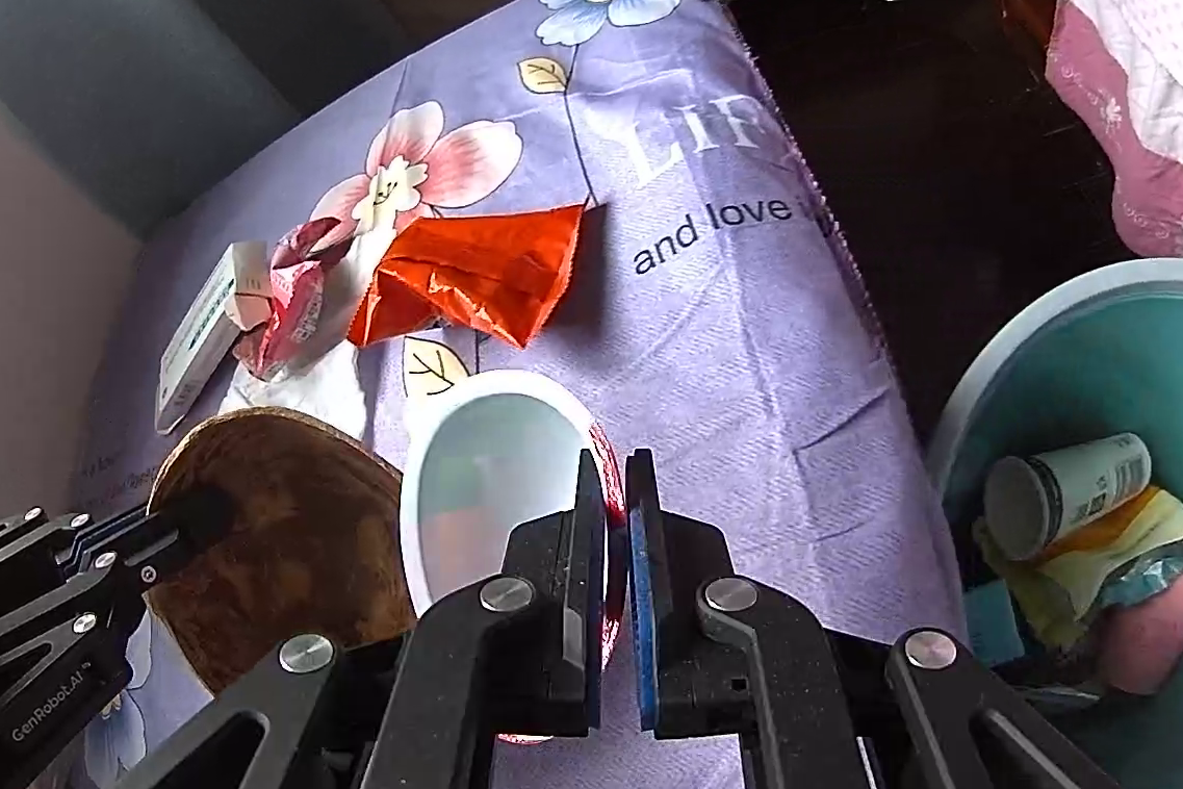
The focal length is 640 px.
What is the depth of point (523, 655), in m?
0.073
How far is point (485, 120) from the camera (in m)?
0.363
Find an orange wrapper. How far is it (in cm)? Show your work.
Location: (493, 276)
Edges: (375, 273), (569, 277)
Size in pixels = sqrt((569 - 375)^2 + (277 - 273)^2) = 194 px
True size ≈ 7.8 cm
Depth = focal length * true size / size in pixels = 640 * 7.8 / 194 = 25.7 cm
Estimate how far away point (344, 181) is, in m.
0.401
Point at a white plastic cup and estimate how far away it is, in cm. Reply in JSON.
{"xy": [1042, 497], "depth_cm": 27.5}
